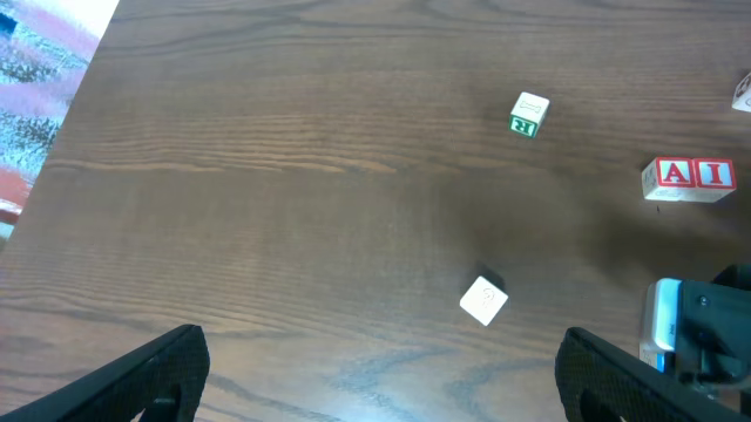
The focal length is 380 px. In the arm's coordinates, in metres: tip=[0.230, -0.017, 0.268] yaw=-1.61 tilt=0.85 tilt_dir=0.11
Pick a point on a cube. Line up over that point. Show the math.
Cube: pixel (530, 109)
Going straight down, the gripper lands at: (428, 360)
Error right in the image ≈ 0.114 m
Error up in the image ≈ 0.238 m
Image right, in the arm's axes = (cos(yaw), sin(yaw)) = (cos(-1.61), sin(-1.61)) = (-0.039, -0.999)
Image up, in the arm's axes = (-sin(yaw), cos(yaw)) = (0.999, -0.039)
Move = error right * image right + error up * image up = 0.114 * (-0.039, -0.999) + 0.238 * (0.999, -0.039) = (0.233, -0.123) m
New position = tip + move = (0.230, -0.017) + (0.233, -0.123) = (0.463, -0.140) m
Length of the move = sqrt(0.233^2 + (-0.123)^2) = 0.263 m
Lined up to begin with (within 0.02 m)? 0.263 >= 0.02, so no
